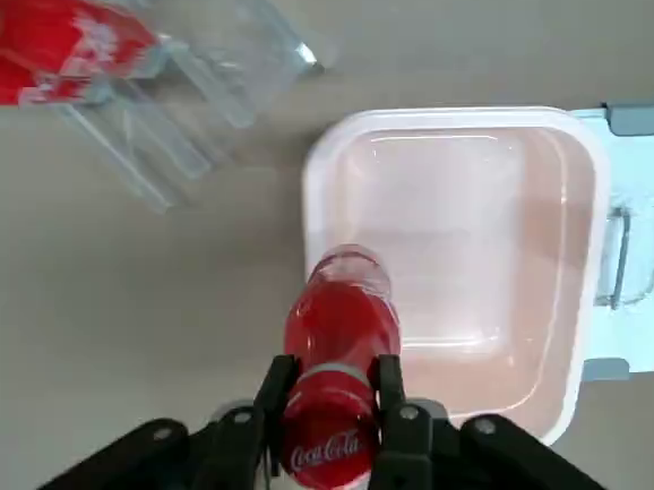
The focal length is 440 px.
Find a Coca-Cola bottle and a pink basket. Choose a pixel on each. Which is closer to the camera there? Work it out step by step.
Coca-Cola bottle: pixel (337, 371), depth ≈ 12.6 cm
Pink basket: pixel (447, 123), depth ≈ 32.5 cm
Compare the depths: 12.6 < 32.5
Closer to the camera: Coca-Cola bottle
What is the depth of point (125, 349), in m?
0.547
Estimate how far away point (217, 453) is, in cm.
9.1
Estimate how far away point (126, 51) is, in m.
0.301
